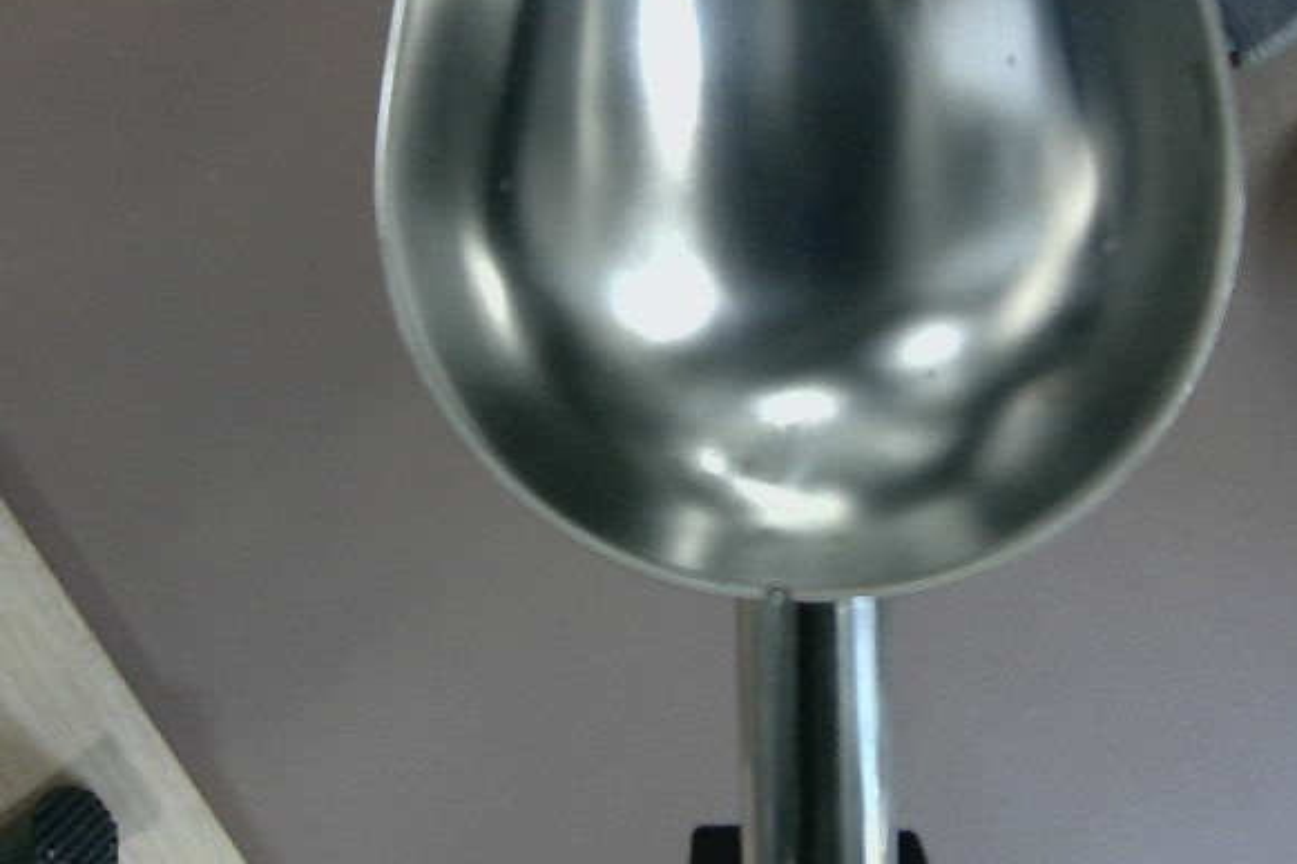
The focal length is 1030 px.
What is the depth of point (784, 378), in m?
0.152
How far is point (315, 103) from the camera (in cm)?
32.6
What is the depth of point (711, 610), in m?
0.344
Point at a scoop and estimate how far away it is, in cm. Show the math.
Pixel: (811, 173)
Edges: (402, 328), (1215, 328)
Apparent size = 1215 - 402 = 813 px
True size ≈ 11.6 cm
Depth = focal length · true size / apparent size = 1030 · 11.6 / 813 = 14.7 cm
